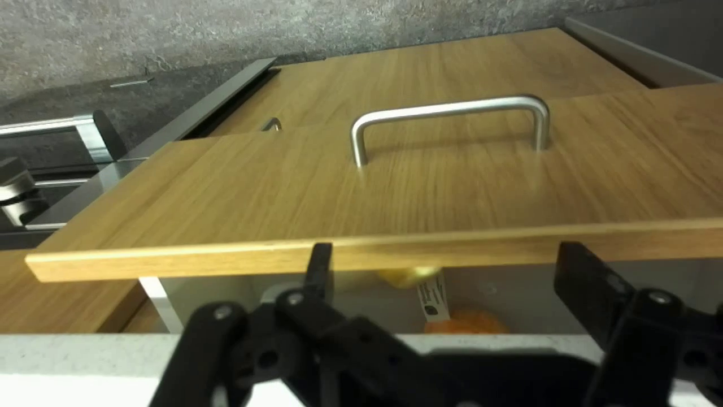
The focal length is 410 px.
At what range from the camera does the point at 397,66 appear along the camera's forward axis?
2.402ft

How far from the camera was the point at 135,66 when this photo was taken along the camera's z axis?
42.29 inches

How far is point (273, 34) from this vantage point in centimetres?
98.0

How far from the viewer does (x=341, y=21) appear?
944 millimetres

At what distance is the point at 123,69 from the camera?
1.083 metres

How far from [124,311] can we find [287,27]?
0.844 m

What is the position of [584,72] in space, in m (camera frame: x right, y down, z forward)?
(0.291, -0.173, 0.545)

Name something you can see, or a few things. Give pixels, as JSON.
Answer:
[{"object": "metal handle", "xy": [452, 111]}, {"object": "orange plush toy", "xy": [466, 323]}, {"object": "yellow toy", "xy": [404, 276]}]

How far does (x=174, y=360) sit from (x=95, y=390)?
158 millimetres

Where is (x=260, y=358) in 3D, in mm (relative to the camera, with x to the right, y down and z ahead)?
(-28, 42, 113)

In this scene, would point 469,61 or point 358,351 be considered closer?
point 358,351

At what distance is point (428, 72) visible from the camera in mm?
663

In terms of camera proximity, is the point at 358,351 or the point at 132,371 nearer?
the point at 358,351

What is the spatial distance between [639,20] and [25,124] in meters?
0.873

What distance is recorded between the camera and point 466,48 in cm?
77.3

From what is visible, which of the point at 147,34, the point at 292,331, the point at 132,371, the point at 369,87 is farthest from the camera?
the point at 147,34

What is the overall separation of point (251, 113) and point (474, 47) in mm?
435

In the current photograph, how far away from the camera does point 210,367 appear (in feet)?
0.292
